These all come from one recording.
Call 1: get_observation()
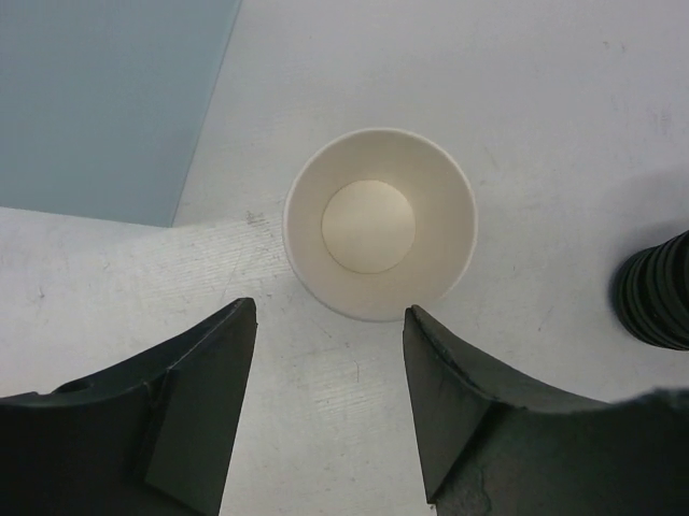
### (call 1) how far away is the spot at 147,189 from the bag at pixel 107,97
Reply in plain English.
Around 8.4 centimetres.

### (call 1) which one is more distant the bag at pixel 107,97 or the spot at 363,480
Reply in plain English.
Looks like the spot at 363,480.

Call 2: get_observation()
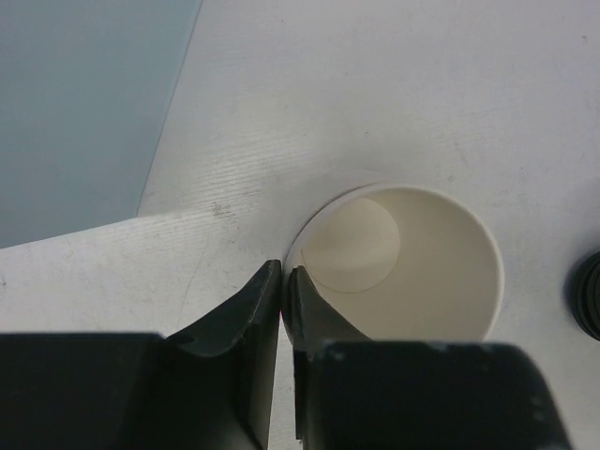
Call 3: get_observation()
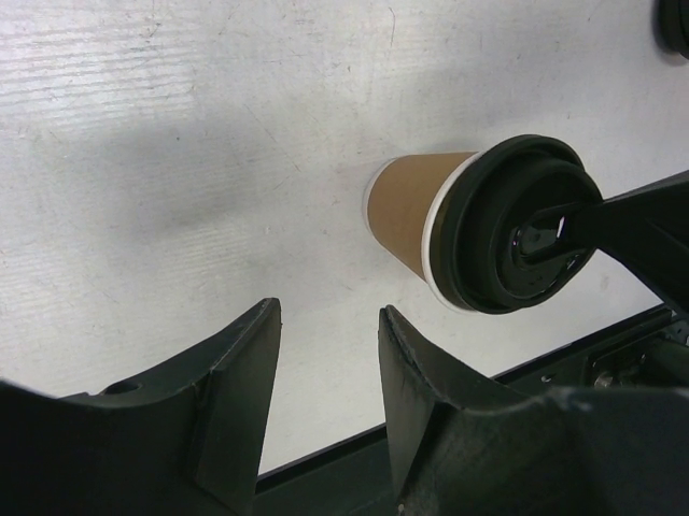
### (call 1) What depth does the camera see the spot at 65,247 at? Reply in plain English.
Maybe 36.1 centimetres.

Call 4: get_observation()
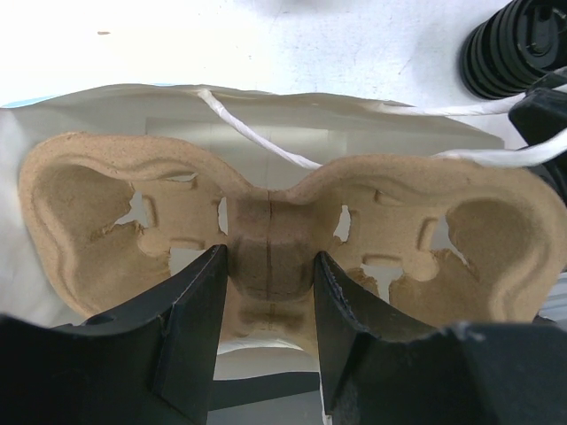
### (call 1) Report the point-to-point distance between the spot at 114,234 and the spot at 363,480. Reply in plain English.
Approximately 31.0 centimetres.

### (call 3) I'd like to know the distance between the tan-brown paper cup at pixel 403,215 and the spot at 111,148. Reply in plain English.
15.3 centimetres

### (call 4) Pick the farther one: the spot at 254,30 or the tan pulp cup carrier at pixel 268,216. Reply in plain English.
The spot at 254,30 is more distant.

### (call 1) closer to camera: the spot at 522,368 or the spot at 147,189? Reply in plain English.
The spot at 147,189, it seems.

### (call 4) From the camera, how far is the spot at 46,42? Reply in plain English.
Approximately 33.5 centimetres.

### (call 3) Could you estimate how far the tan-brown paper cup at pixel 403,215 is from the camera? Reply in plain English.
Approximately 22.0 centimetres.

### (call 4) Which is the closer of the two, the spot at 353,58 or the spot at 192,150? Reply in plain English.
The spot at 192,150 is closest.

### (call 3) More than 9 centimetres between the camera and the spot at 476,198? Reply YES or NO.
YES

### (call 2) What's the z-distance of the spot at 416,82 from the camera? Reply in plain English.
That's 31.7 centimetres.

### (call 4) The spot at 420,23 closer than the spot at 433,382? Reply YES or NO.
NO

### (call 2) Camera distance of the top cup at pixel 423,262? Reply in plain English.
18.6 centimetres from the camera.

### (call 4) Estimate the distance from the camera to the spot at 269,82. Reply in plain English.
Depth: 38.1 centimetres.

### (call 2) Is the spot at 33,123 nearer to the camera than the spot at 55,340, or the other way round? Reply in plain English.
Pretty sure it's the spot at 55,340.

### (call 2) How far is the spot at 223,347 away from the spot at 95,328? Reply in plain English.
My estimate is 30.9 centimetres.

